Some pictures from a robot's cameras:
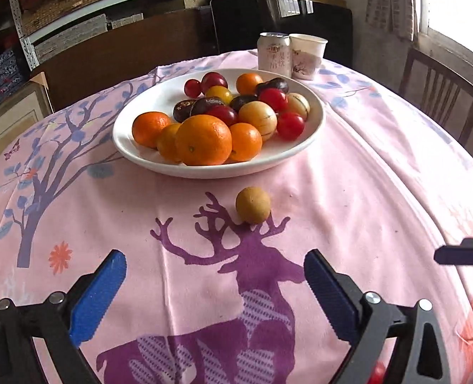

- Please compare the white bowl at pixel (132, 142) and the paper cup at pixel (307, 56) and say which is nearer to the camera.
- the white bowl
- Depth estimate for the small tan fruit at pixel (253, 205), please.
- 15.6 cm
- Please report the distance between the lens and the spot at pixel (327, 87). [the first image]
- 33.7 cm
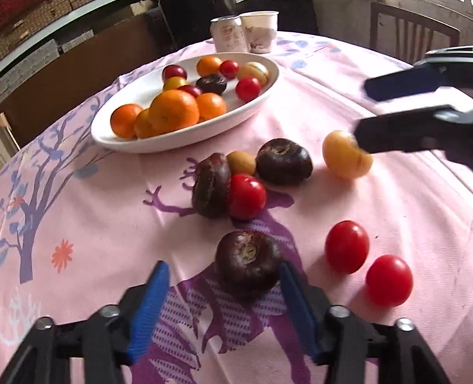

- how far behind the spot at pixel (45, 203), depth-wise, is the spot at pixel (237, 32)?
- 13.0 cm
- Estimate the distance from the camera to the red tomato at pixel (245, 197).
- 15.0 cm
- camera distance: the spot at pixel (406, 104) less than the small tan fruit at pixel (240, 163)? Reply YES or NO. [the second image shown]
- NO
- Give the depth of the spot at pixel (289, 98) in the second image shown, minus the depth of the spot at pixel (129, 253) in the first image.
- 12.1 cm
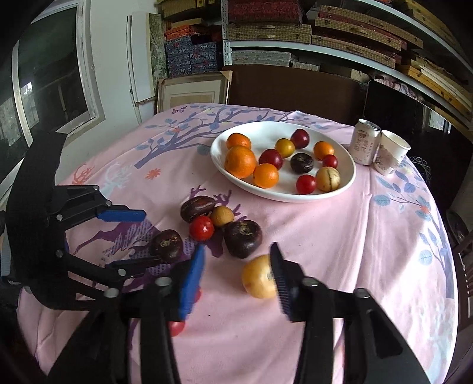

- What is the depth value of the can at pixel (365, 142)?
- 29.0 cm
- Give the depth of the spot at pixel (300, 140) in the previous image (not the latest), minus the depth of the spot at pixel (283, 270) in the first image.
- 7.2 cm
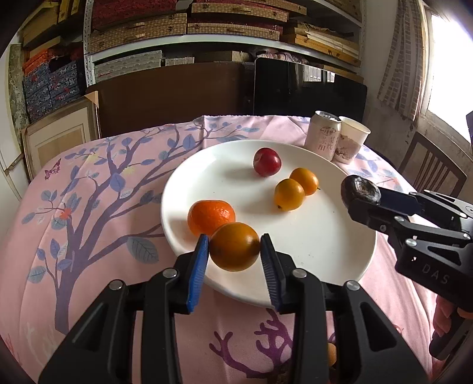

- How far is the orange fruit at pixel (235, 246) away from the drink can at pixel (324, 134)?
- 27.5 cm
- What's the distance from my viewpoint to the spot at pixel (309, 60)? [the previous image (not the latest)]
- 85.0 cm
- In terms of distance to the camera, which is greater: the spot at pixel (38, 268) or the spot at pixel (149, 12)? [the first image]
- the spot at pixel (149, 12)
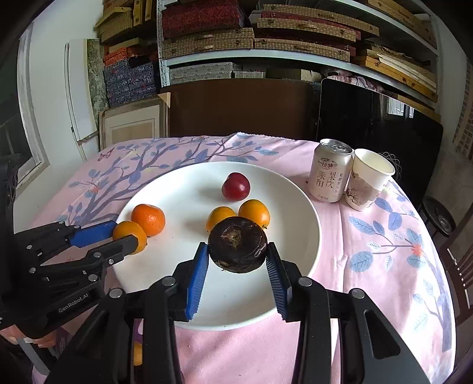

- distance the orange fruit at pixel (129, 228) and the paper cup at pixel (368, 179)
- 30.5 cm
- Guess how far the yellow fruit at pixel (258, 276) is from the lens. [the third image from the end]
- 14.8 cm
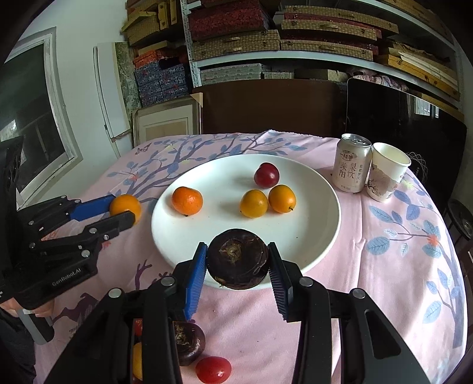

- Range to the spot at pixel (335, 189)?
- 28.3 cm
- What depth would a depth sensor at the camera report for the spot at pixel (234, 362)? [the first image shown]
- 10.4 cm
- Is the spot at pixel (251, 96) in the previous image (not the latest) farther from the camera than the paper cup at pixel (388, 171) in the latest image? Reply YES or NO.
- YES
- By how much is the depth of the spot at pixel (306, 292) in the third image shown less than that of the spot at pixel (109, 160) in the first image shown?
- 16.4 cm
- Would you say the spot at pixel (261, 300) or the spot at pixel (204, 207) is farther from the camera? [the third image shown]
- the spot at pixel (204, 207)
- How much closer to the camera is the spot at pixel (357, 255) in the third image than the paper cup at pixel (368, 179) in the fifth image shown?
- 2.8 cm
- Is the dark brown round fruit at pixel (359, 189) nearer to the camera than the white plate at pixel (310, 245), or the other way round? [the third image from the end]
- the dark brown round fruit
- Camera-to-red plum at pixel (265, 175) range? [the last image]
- 27.3 cm
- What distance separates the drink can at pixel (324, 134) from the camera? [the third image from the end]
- 28.4 cm
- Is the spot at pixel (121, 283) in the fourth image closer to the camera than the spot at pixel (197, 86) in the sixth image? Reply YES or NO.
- YES
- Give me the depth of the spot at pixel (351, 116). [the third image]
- 83.8 cm
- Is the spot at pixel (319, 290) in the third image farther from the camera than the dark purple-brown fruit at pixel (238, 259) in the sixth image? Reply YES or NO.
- NO
